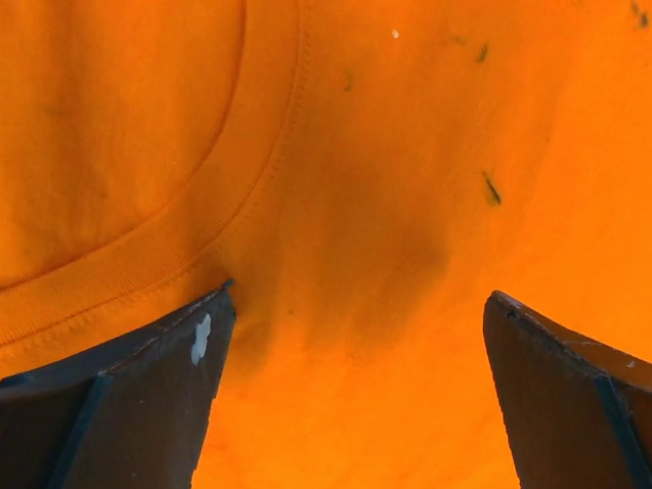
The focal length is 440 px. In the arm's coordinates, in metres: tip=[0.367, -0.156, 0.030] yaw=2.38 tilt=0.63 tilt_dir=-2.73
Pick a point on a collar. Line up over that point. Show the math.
Collar: pixel (115, 266)
Where the gripper would land: (342, 290)
Error right in the image ≈ -0.072 m
Error up in the image ≈ 0.015 m
Image right, in the arm's axes = (cos(yaw), sin(yaw)) = (cos(2.38), sin(2.38)) = (-0.724, 0.690)
Image up, in the arm's axes = (-sin(yaw), cos(yaw)) = (-0.690, -0.724)
Move = error right × image right + error up × image up = -0.072 × (-0.724, 0.690) + 0.015 × (-0.690, -0.724) = (0.042, -0.061) m
Goal = tip + move = (0.367, -0.156) + (0.042, -0.061) = (0.409, -0.217) m
Distance to move = √(0.042² + (-0.061)²) = 0.074 m
Lined up to begin with (within 0.02 m)? 0.074 ≥ 0.02, so no
